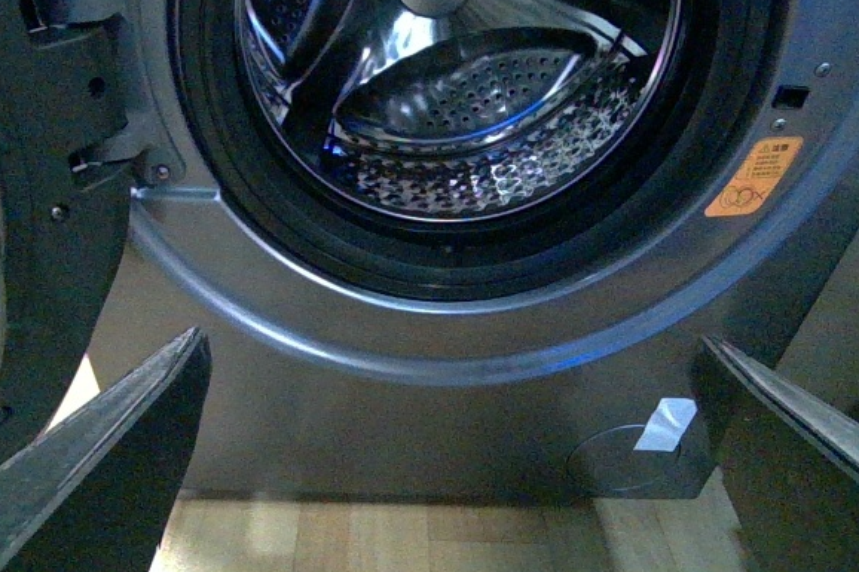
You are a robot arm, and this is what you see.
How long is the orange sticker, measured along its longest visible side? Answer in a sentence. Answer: It's about 6.5 centimetres long.
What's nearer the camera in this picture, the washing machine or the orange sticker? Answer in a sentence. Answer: The nearer one is the orange sticker.
